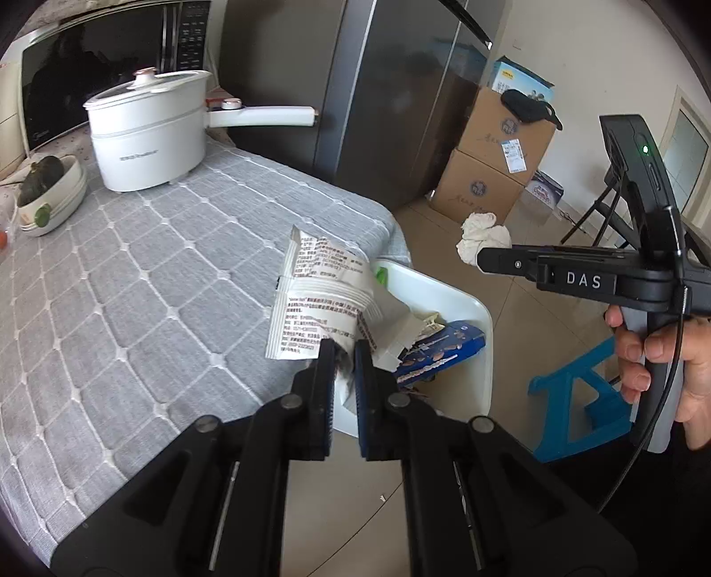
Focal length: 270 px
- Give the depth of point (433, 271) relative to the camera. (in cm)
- Around 86.3 cm.
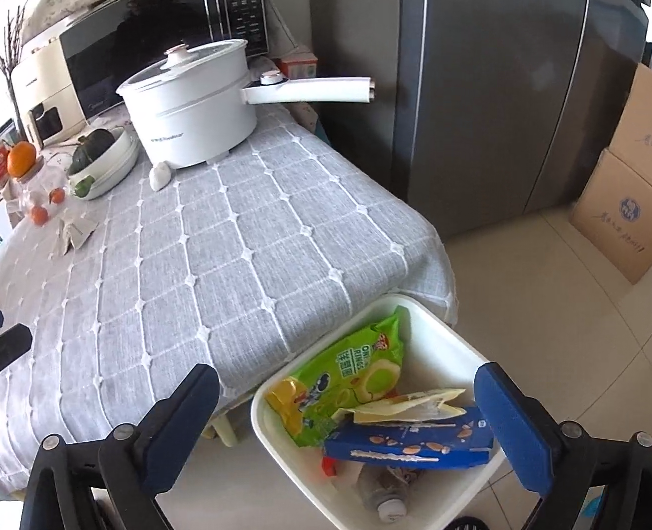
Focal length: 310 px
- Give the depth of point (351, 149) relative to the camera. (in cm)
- Around 76.1 cm.
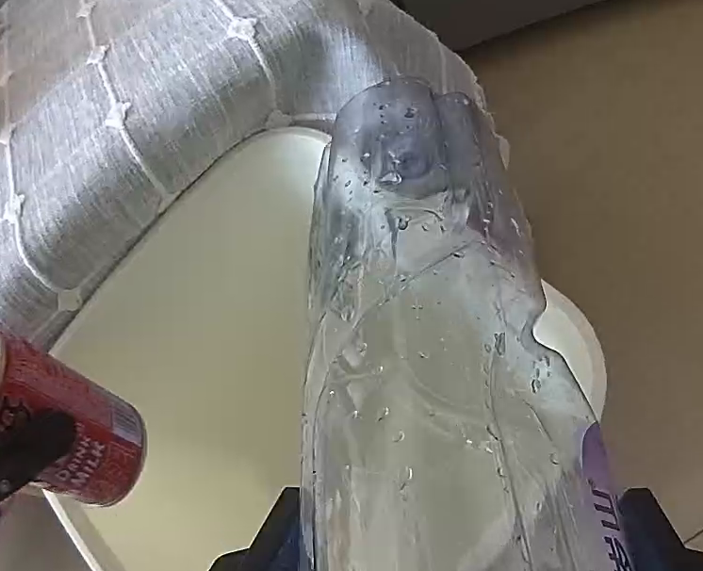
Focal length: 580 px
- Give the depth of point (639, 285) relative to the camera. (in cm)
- Around 47.4 cm.
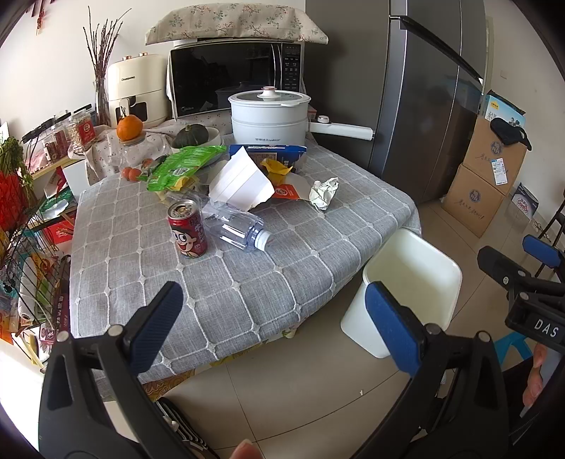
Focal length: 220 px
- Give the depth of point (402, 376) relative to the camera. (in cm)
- Around 41.6 cm.
